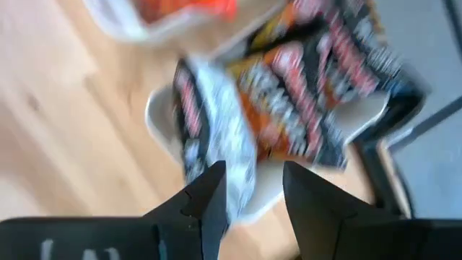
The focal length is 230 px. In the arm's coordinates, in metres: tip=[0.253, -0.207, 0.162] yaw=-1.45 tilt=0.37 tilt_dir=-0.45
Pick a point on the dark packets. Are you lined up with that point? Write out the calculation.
Dark packets: pixel (303, 94)
Going straight down, the gripper lands at: (228, 150)
Gap right in the image: about 0.066 m
Gap up in the image: about 0.045 m
Image right, in the arm's axes = (cos(yaw), sin(yaw)) = (cos(-1.45), sin(-1.45)) = (0.121, -0.993)
Image up, in the arm's axes = (-sin(yaw), cos(yaw)) = (0.993, 0.121)
Move = gap right * image right + gap up * image up = 0.066 * (0.121, -0.993) + 0.045 * (0.993, 0.121) = (0.053, -0.060) m
Target = tip + move = (0.253, -0.207) + (0.053, -0.060) = (0.306, -0.267) m
Length of the move = sqrt(0.053^2 + (-0.060)^2) = 0.080 m
Lined up (within 0.02 m)? 0.080 >= 0.02, so no
